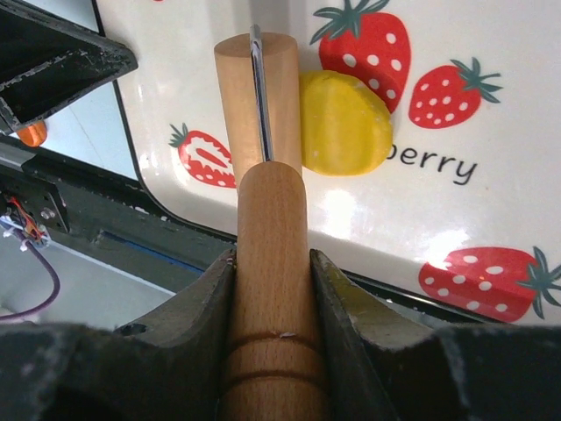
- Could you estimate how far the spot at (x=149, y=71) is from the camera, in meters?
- about 0.246 m
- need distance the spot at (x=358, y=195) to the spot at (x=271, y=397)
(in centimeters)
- about 17.5 cm
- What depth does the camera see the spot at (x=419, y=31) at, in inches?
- about 6.9 in
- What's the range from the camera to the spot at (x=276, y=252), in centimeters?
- about 12.0 cm
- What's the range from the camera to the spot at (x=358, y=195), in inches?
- about 9.8 in
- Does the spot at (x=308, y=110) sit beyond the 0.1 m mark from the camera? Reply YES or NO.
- YES
